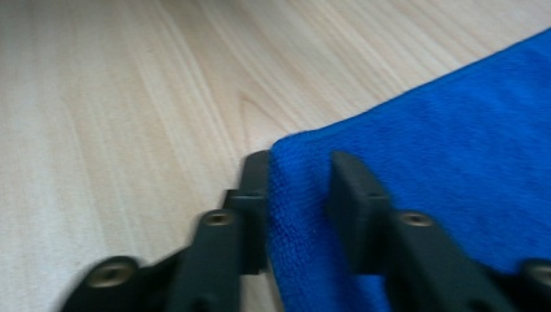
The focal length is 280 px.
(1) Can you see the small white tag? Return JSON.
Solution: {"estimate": false}
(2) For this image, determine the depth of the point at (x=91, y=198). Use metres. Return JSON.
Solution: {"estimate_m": 0.115}
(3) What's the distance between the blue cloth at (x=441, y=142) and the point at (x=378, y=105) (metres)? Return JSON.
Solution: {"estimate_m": 0.035}
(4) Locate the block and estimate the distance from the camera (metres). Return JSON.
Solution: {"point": null, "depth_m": null}
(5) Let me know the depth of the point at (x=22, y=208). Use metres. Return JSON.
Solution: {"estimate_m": 0.113}
